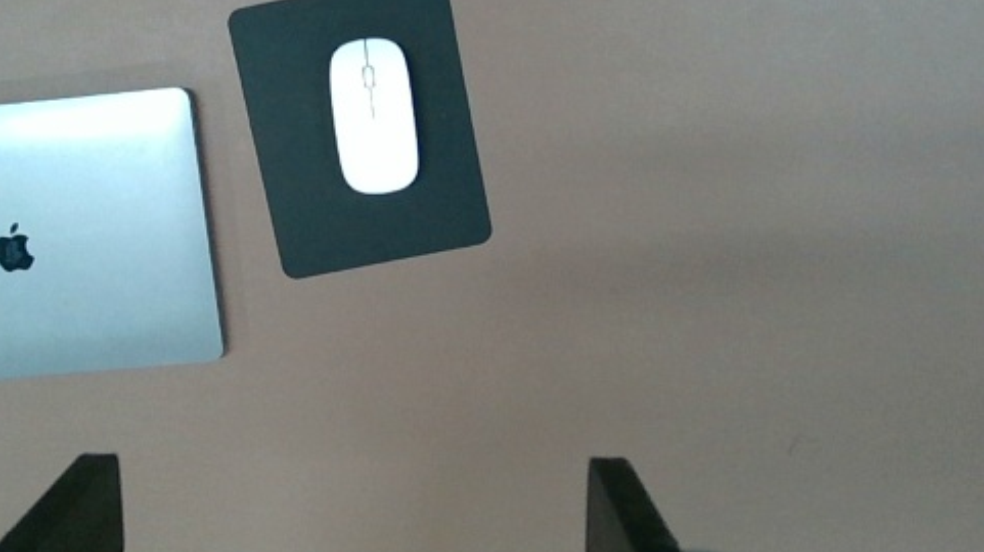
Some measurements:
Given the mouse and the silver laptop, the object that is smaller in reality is the mouse.
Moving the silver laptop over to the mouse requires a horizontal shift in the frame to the right.
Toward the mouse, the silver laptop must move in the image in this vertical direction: up.
